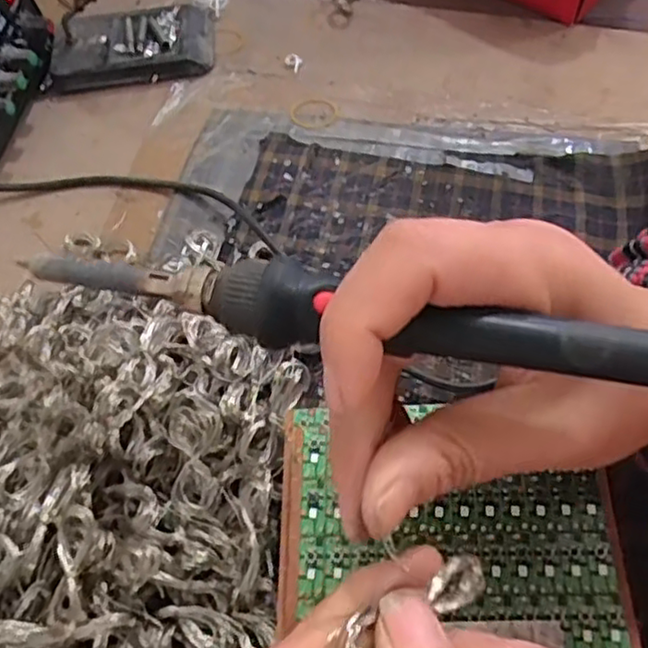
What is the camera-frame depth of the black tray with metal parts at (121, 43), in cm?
46.3
